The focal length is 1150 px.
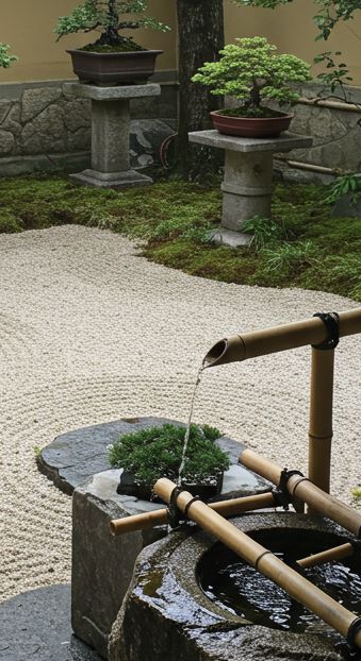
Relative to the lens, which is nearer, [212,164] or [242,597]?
[242,597]

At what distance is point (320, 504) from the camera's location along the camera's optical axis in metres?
2.75

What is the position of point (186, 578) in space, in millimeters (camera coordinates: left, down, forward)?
(-13, 544, 2549)

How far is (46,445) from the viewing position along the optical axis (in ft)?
18.1

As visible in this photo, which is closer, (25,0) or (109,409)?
(109,409)

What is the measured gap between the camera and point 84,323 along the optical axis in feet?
24.8

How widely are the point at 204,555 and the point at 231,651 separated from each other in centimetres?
45

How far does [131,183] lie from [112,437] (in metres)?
6.38

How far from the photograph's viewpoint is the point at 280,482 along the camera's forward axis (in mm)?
2896

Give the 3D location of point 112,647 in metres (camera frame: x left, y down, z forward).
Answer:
(0.16, 0.72, 2.64)

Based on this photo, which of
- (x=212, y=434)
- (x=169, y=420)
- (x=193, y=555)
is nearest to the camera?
(x=193, y=555)

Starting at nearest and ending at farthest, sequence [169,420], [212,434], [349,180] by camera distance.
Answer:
[212,434] < [169,420] < [349,180]

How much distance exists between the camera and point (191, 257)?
918 cm

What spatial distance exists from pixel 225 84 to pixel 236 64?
30cm

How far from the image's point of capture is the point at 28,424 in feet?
19.1

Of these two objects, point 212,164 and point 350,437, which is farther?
point 212,164

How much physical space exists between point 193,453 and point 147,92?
7.95 meters

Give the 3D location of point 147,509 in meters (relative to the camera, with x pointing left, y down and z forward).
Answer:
(0.10, 0.56, 3.59)

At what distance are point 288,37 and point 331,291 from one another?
494 cm

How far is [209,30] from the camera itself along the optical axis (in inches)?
456

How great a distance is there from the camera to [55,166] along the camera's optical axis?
1247 centimetres

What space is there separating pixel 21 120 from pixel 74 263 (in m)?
3.60

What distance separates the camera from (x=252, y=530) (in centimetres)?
278
